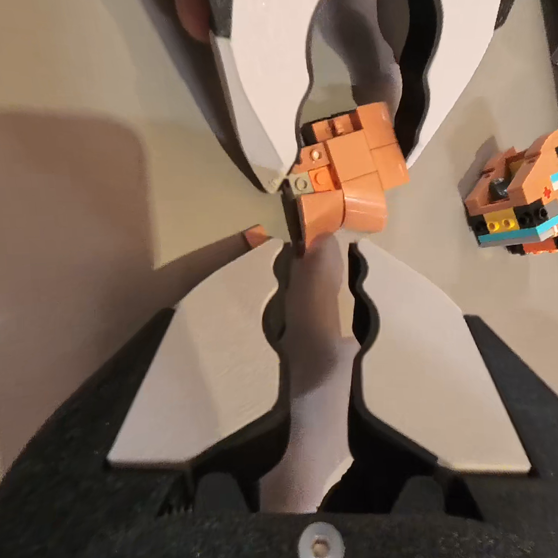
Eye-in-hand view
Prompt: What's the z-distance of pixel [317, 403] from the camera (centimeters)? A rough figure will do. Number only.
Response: 16

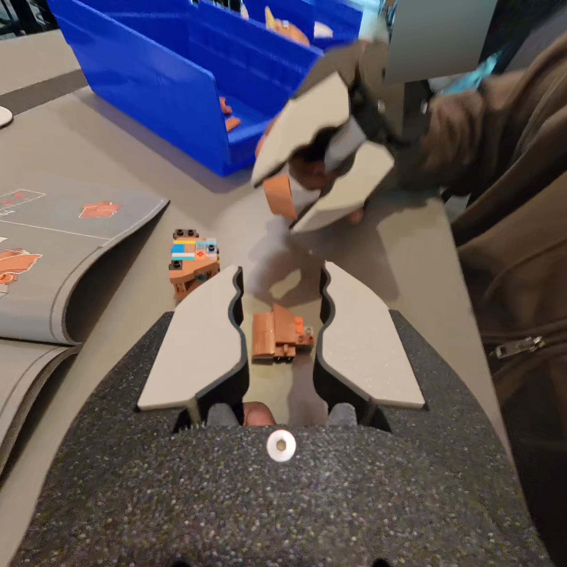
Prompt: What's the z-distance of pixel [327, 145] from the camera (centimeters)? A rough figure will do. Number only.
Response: 19

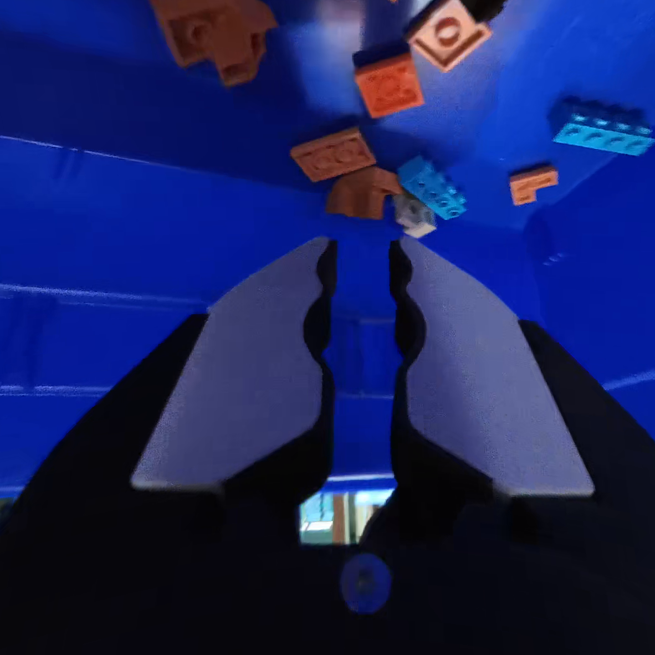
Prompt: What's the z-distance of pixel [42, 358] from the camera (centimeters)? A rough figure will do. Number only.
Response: 13

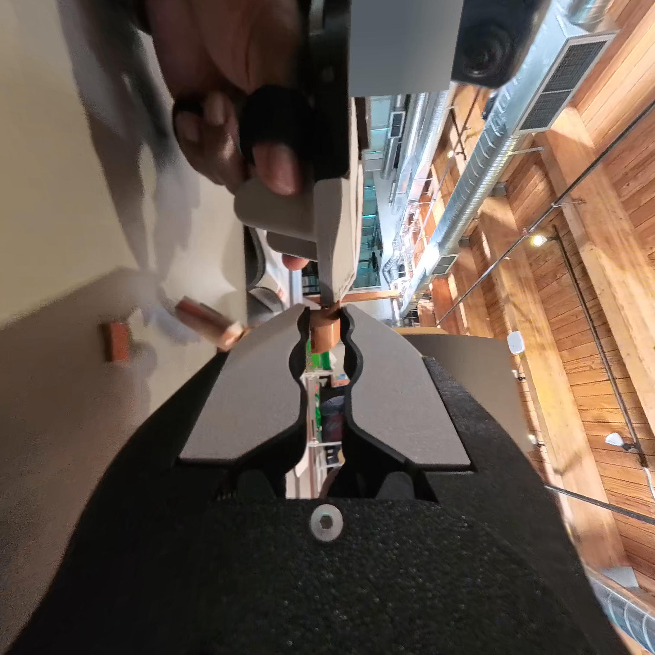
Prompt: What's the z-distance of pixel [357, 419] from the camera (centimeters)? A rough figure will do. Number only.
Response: 7

